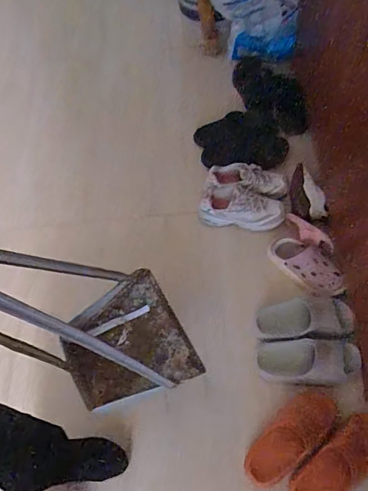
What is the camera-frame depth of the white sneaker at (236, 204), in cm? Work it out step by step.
Edge pixels: (200, 202), (285, 213)
Real size across the view ≈ 25.6 cm
Size in the image = √((285 - 200)² + (213 - 202)²) = 86 px
Focal length ≈ 420 px
Distance from the camera = focal length × real size / size in the image = 420 × 25.6 / 86 = 125.0 cm
